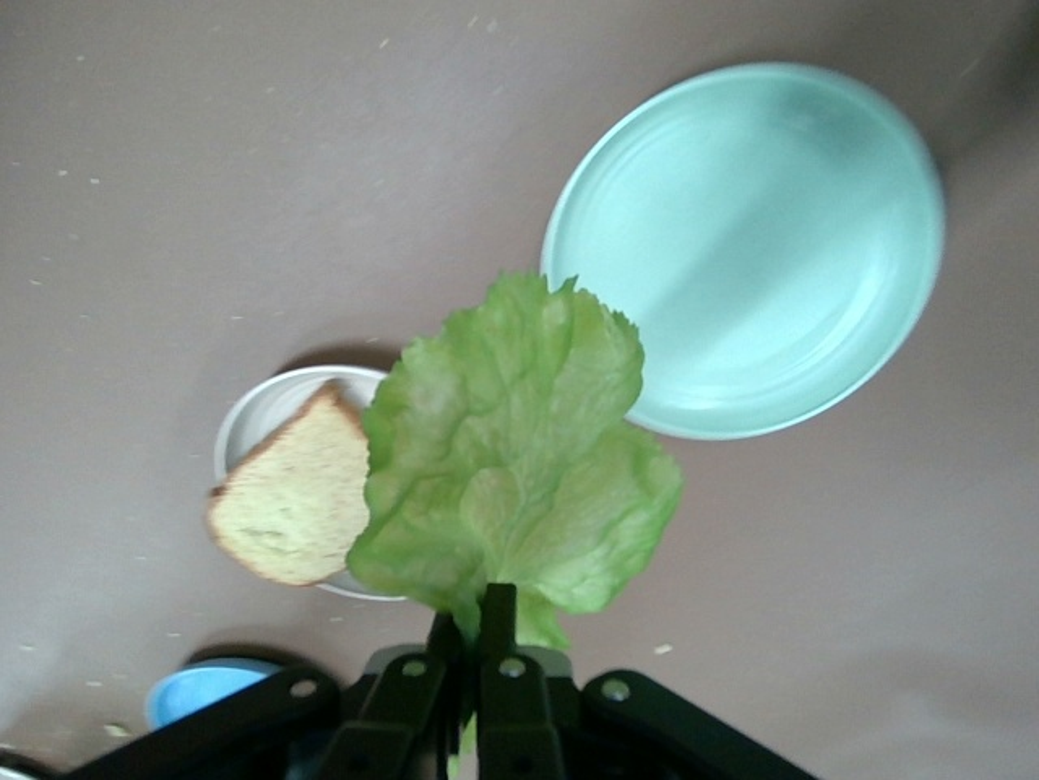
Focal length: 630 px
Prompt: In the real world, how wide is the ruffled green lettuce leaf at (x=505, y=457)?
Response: Approximately 8.3 cm

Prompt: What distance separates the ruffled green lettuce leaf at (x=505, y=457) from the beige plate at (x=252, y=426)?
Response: Approximately 32.2 cm

